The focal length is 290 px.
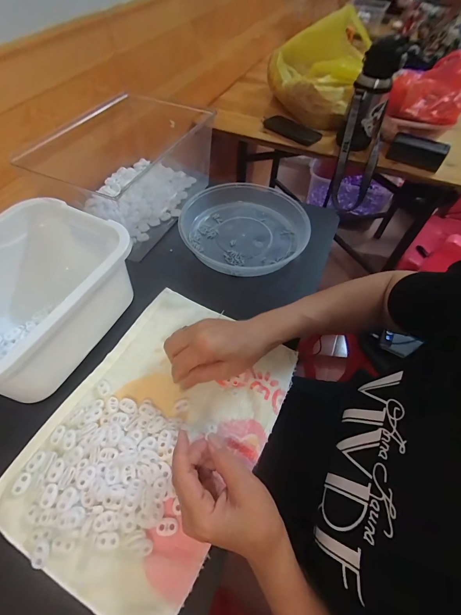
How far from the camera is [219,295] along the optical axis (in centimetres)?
63.3

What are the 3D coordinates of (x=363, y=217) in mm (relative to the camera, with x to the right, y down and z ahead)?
(762, -512, 1646)

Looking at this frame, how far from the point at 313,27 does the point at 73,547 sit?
1.293 meters

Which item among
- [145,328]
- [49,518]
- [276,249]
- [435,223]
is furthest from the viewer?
[435,223]

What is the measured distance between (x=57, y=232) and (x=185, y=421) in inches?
13.55

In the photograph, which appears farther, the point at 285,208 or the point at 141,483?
the point at 285,208

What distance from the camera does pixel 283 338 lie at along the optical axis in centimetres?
35.2

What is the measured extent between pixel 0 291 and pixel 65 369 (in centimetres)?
16.0

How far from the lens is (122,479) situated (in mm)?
308

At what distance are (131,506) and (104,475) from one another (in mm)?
44

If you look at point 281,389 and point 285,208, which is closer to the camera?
point 281,389

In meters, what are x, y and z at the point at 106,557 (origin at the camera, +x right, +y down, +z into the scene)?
(-0.121, 0.243, 0.280)

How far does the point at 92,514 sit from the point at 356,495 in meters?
0.258

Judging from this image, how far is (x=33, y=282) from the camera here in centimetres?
45.5

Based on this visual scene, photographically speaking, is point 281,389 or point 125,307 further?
point 125,307

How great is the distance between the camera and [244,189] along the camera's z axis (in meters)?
0.597

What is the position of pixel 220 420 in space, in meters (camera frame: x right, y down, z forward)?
(-0.012, 0.140, 0.359)

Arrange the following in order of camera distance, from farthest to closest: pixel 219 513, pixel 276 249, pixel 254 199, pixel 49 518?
pixel 254 199 → pixel 276 249 → pixel 49 518 → pixel 219 513

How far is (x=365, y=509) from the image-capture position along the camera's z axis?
0.255 meters

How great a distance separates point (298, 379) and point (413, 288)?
0.892 metres

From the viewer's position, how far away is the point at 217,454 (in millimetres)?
284

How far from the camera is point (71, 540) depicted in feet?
0.927

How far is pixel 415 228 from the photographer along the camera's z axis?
1264 mm
